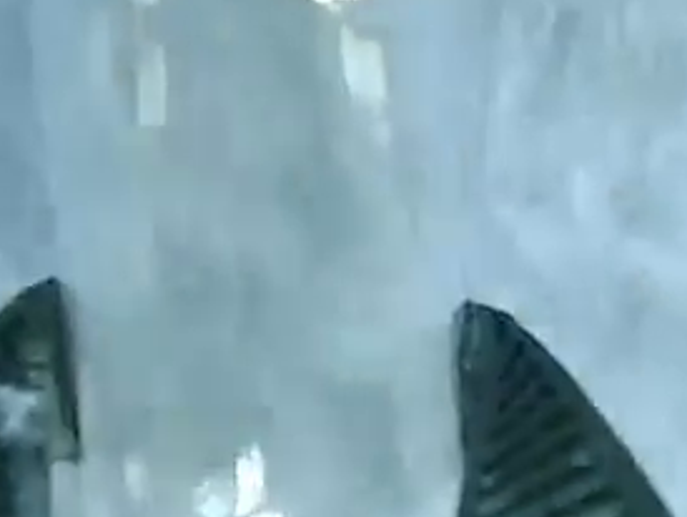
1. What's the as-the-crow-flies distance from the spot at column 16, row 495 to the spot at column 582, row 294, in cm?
7 centimetres
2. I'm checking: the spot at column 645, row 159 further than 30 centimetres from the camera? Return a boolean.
false
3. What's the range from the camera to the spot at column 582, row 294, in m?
0.14 metres
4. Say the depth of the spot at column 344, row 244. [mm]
128 millimetres
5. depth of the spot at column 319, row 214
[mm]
126 millimetres
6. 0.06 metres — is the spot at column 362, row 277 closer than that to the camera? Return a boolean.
false
